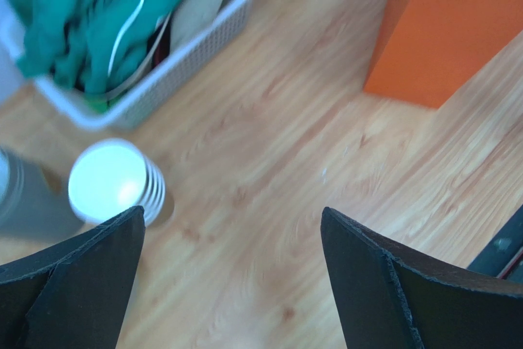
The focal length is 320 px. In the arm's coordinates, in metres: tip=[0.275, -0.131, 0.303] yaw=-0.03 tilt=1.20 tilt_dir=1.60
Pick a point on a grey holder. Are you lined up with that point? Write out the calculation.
Grey holder: at (32, 216)
Where the gripper would land if it went straight down: (264, 260)
Error right in the picture ≈ -0.272 m
Error up in the picture ≈ 0.043 m
Picture right, in the arm's axes = (cos(yaw), sin(yaw)) = (cos(-0.03), sin(-0.03)) = (1.000, -0.030)
Picture up, in the arm's axes = (-sin(yaw), cos(yaw)) = (0.030, 1.000)
Move = error right × picture right + error up × picture up = -0.272 × (1.000, -0.030) + 0.043 × (0.030, 1.000) = (-0.271, 0.051) m
Target = tip + move = (0.275, -0.131) + (-0.271, 0.051) = (0.004, -0.080) m
Length of the move = √((-0.271)² + 0.051²) = 0.276 m
Lined up (within 0.02 m)? 0.276 ≥ 0.02, so no
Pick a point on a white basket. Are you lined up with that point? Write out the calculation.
White basket: at (159, 85)
Where the gripper would land if it went straight down: (264, 260)
Error right in the picture ≈ -0.140 m
Error up in the picture ≈ 0.235 m
Picture right, in the arm's axes = (cos(yaw), sin(yaw)) = (cos(-0.03), sin(-0.03)) = (1.000, -0.030)
Picture up, in the arm's axes = (-sin(yaw), cos(yaw)) = (0.030, 1.000)
Move = error right × picture right + error up × picture up = -0.140 × (1.000, -0.030) + 0.235 × (0.030, 1.000) = (-0.133, 0.239) m
Target = tip + move = (0.275, -0.131) + (-0.133, 0.239) = (0.142, 0.108) m
Length of the move = √((-0.133)² + 0.239²) = 0.274 m
Lined up (within 0.02 m)? 0.274 ≥ 0.02, so no
